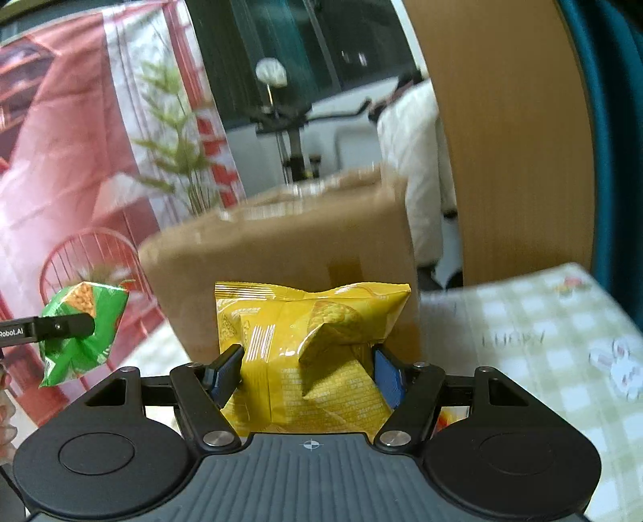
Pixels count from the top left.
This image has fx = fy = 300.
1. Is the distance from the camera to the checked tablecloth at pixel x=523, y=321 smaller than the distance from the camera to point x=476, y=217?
Yes
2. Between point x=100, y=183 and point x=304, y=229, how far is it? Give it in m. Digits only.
0.960
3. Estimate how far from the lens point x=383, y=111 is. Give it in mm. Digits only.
863
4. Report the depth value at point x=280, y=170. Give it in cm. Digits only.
168.6
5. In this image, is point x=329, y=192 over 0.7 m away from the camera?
No
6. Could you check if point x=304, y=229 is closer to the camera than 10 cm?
No
